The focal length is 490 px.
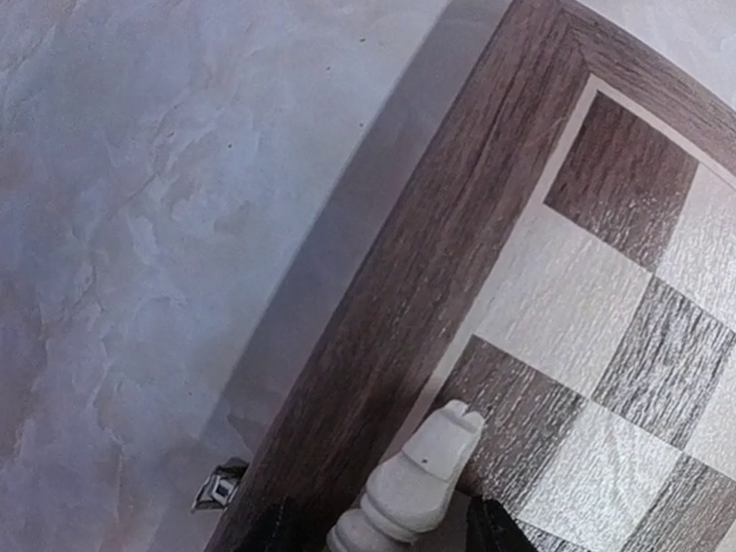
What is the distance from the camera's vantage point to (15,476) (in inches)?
4.96

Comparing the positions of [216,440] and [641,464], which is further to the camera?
[216,440]

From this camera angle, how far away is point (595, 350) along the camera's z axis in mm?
95

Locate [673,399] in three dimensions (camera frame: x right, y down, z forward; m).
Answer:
(0.069, 0.028, 0.093)

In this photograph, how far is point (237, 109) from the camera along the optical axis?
12.5cm

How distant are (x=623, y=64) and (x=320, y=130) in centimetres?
7.8

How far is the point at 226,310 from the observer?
0.124 m

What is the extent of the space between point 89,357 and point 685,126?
169 mm

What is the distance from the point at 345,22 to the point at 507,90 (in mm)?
55

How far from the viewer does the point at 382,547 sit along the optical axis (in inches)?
3.25

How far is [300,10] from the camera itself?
125 millimetres

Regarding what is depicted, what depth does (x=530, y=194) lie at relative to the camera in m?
0.096

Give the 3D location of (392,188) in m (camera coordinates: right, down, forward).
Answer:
(0.006, -0.022, 0.122)

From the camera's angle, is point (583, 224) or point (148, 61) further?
point (148, 61)

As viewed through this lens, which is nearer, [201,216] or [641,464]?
[641,464]

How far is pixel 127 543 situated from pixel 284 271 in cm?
9.9

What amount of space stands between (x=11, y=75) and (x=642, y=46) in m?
0.195

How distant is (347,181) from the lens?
0.123 metres

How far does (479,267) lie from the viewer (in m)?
0.097

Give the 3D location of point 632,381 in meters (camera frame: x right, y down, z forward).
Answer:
(0.057, 0.023, 0.094)
